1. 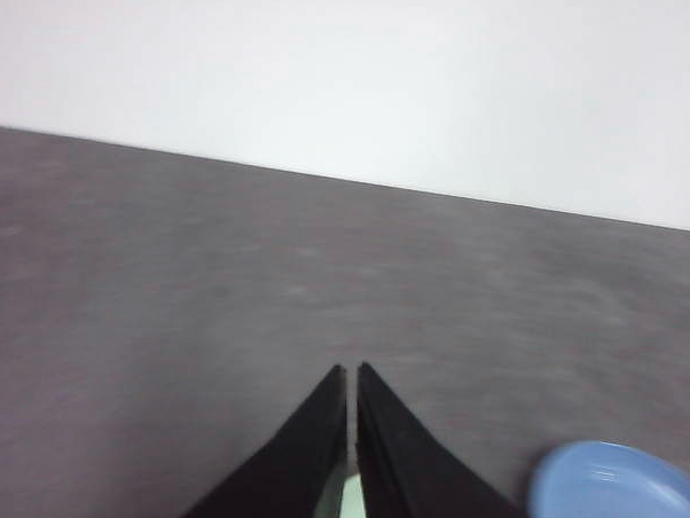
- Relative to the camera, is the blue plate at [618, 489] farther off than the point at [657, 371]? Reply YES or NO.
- NO
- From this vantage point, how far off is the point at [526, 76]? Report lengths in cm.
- roughly 74.1 cm
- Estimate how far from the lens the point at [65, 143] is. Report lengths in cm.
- roughly 67.7 cm
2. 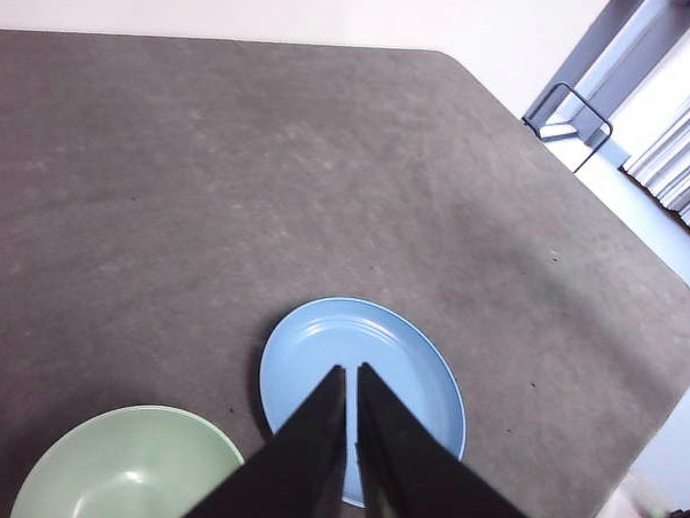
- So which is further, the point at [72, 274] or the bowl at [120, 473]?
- the point at [72, 274]
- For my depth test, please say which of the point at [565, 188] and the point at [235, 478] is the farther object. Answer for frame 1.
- the point at [565, 188]
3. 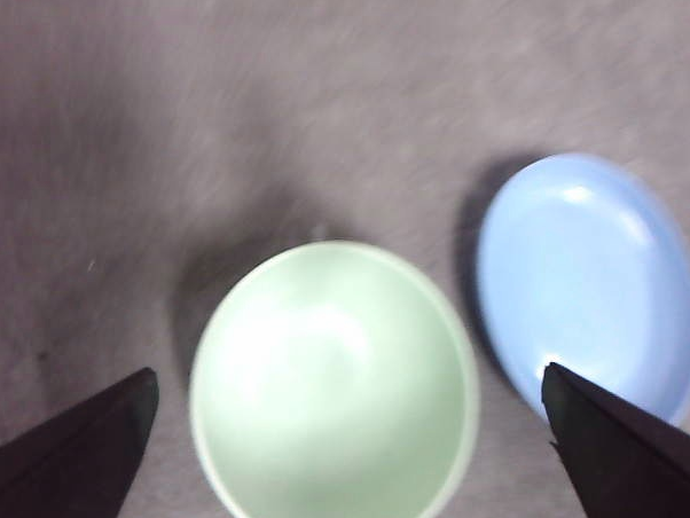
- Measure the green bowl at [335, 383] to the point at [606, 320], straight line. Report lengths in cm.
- roughly 20.9 cm
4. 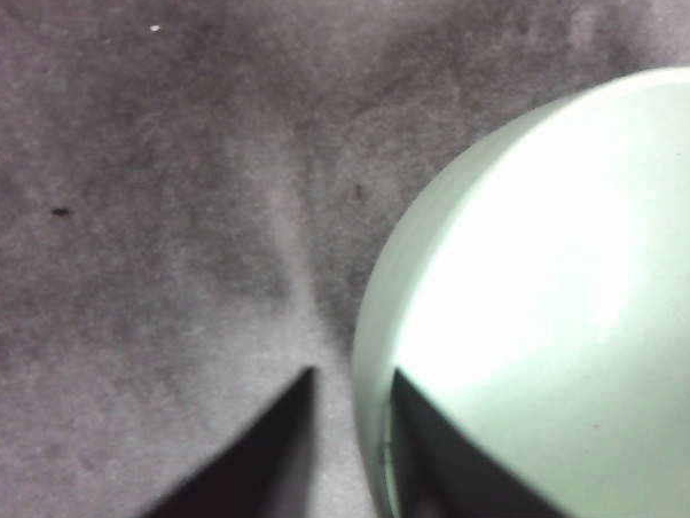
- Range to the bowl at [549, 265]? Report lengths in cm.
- roughly 15.0 cm
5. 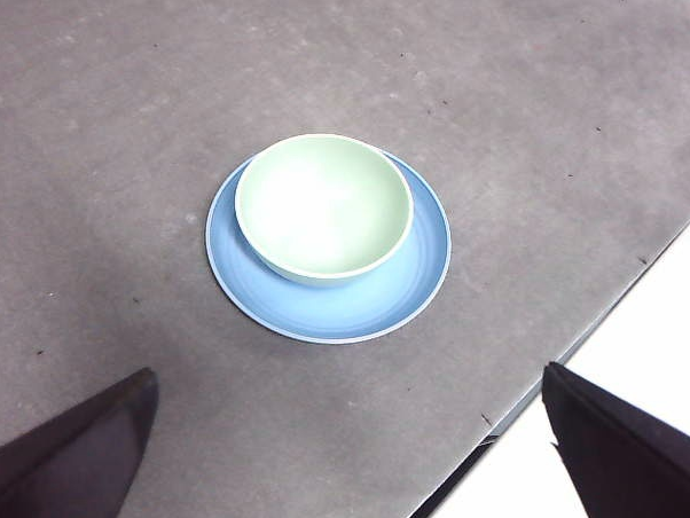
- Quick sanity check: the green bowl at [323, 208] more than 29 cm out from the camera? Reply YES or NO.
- YES
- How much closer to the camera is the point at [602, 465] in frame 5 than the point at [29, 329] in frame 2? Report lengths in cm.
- 31.1 cm
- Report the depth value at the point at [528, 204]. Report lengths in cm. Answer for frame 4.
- roughly 13.9 cm
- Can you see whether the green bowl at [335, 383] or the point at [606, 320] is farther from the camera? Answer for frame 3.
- the point at [606, 320]
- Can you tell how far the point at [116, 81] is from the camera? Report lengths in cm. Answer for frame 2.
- roughly 63.5 cm
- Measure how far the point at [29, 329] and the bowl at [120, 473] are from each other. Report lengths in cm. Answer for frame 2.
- roughly 13.5 cm
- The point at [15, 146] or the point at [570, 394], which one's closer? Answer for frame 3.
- the point at [570, 394]
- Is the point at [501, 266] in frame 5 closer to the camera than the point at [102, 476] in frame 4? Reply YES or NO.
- NO
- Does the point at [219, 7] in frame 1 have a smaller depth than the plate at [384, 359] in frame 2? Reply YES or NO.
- NO
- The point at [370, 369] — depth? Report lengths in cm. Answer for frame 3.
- roughly 30.0 cm
